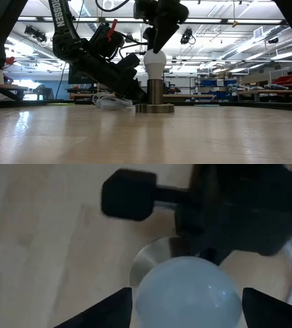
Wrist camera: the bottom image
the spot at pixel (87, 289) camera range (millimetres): 252
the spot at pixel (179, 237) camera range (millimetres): 245
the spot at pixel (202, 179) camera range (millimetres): 150
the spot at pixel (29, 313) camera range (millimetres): 256
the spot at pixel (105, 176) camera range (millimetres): 254
